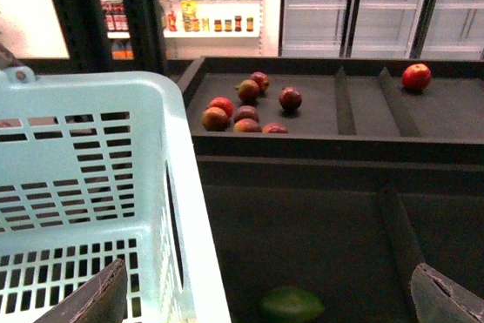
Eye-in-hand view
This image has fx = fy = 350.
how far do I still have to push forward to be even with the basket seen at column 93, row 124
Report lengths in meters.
0.226 m.
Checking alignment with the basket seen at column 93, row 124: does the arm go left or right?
Left.
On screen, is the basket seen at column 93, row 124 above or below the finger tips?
Above.
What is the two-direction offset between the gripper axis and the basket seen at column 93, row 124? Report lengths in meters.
0.141 m left and 0.030 m down.
